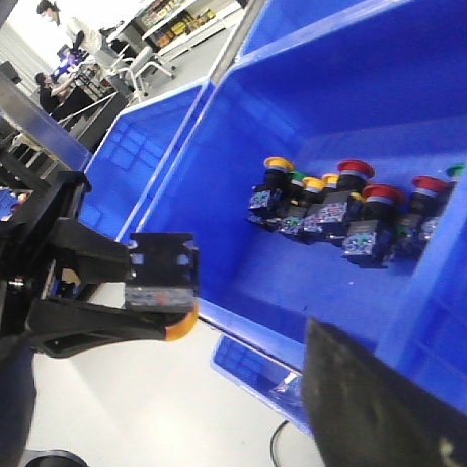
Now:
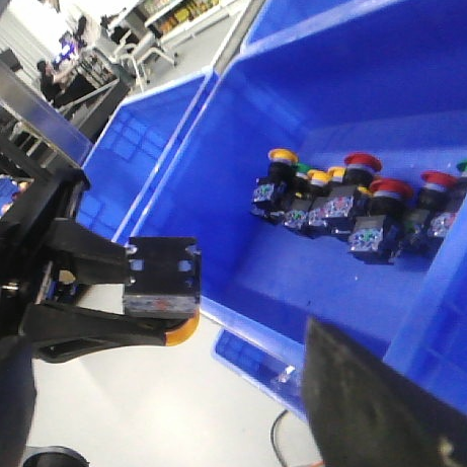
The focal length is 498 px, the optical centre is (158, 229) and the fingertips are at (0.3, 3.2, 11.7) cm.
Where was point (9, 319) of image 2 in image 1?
[15, 314]
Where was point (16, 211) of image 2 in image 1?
[19, 210]
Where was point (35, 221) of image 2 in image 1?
[39, 221]
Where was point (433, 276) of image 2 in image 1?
[420, 272]
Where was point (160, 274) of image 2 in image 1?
[159, 268]
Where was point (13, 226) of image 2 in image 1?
[18, 225]
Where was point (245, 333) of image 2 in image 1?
[243, 334]
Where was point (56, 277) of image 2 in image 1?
[59, 275]
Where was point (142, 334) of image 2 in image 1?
[142, 328]
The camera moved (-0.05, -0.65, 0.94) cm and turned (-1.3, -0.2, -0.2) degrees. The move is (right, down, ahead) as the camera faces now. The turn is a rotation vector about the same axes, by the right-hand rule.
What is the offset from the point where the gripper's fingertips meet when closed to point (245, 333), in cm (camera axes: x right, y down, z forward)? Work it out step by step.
Match in image 1: (243, 334)
Lens distortion: small, but the parallax is too slight for a reliable depth
Depth ≈ 36.5 cm
Right of the camera = (x − centre x) × depth ÷ focal length = (245 − 158) × 36.5 ÷ 498 = 6.4 cm
Down from the camera = (y − centre y) × depth ÷ focal length = (333 − 229) × 36.5 ÷ 498 = 7.6 cm
From the fingertips = (right, down, depth) − fingertips = (6.4, 7.6, 36.5) − (0.3, 3.2, 11.7) = (6.1, 4.4, 24.8) cm
Is that point where the fingertips would close? no
